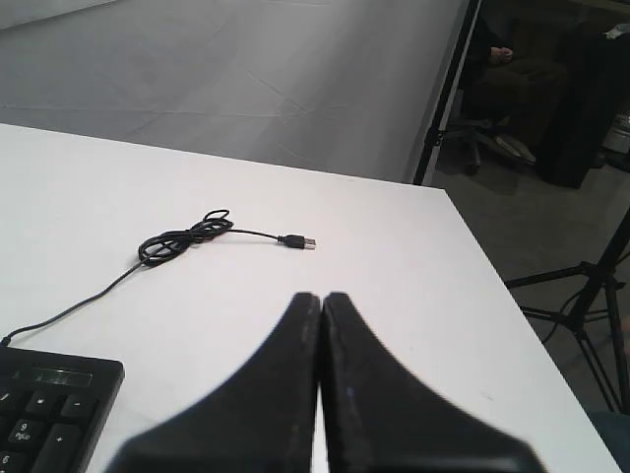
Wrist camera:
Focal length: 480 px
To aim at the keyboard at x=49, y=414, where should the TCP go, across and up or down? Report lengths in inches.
5.3 to the left, 4.2 down
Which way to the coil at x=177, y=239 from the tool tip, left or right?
left
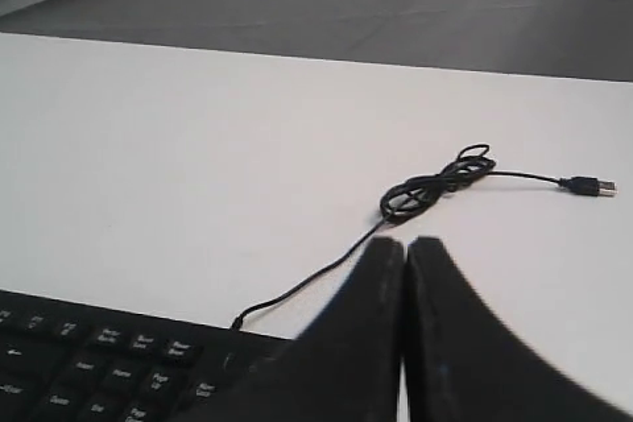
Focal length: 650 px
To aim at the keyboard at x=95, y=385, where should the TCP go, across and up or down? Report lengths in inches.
4.9 to the left, 4.7 down
